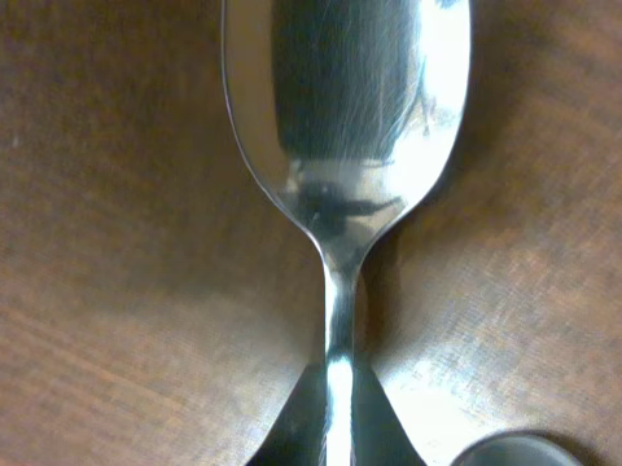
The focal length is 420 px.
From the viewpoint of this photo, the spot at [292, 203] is 7.7 centimeters away.
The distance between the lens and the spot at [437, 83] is 7.1 centimeters.
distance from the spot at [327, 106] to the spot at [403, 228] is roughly 3.0 centimeters
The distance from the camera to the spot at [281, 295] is 9.3 centimeters.
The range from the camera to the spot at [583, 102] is 7.6 centimeters.
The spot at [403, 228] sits 8.6 centimeters from the camera.
